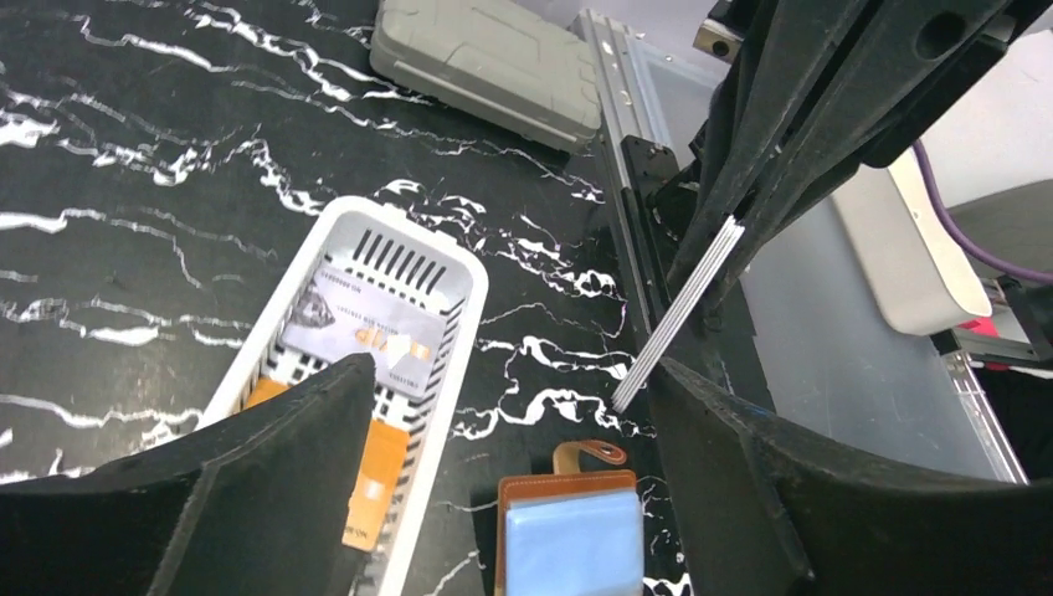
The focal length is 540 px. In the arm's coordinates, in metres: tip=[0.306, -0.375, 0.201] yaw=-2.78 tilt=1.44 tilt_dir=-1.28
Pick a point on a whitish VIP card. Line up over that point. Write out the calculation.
Whitish VIP card: at (353, 319)
Spot straight below the gripper: (345, 489)
Error right in the picture ≈ -0.014 m
Error up in the picture ≈ 0.093 m
Picture right, in the arm's axes = (cos(yaw), sin(yaw)) = (cos(-2.78), sin(-2.78)) = (-0.935, -0.354)
Picture up, in the arm's axes = (-sin(yaw), cos(yaw)) = (0.354, -0.935)
Move = error right × picture right + error up × picture up = -0.014 × (-0.935, -0.354) + 0.093 × (0.354, -0.935) = (0.046, -0.082) m
Target = tip + move = (0.306, -0.375) + (0.046, -0.082) = (0.352, -0.457) m
Distance to move = √(0.046² + (-0.082)²) = 0.094 m
Lined up already (within 0.02 m)? 0.094 ≥ 0.02, so no
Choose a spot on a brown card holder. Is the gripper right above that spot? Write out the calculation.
Brown card holder: at (571, 483)
Spot straight below the gripper: (345, 489)
Error right in the picture ≈ 0.127 m
Error up in the picture ≈ 0.012 m
Picture right, in the arm's axes = (cos(yaw), sin(yaw)) = (cos(-2.78), sin(-2.78)) = (-0.935, -0.354)
Picture up, in the arm's axes = (-sin(yaw), cos(yaw)) = (0.354, -0.935)
Move = error right × picture right + error up × picture up = 0.127 × (-0.935, -0.354) + 0.012 × (0.354, -0.935) = (-0.114, -0.056) m
Target = tip + move = (0.306, -0.375) + (-0.114, -0.056) = (0.192, -0.431) m
Distance to move = √((-0.114)² + (-0.056)²) = 0.127 m
Lined up (within 0.02 m)? 0.127 ≥ 0.02, so no
